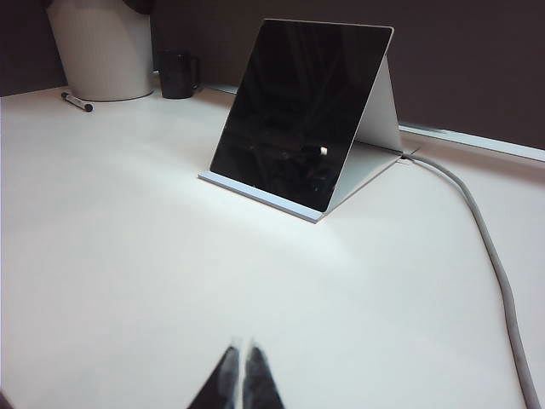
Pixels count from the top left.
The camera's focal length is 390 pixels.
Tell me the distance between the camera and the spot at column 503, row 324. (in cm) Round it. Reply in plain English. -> From the lens, the spot at column 503, row 324 is about 30 cm away.
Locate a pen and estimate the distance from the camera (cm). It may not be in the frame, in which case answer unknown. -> column 76, row 102, 81 cm
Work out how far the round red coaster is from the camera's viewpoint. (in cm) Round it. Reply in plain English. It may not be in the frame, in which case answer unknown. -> unknown
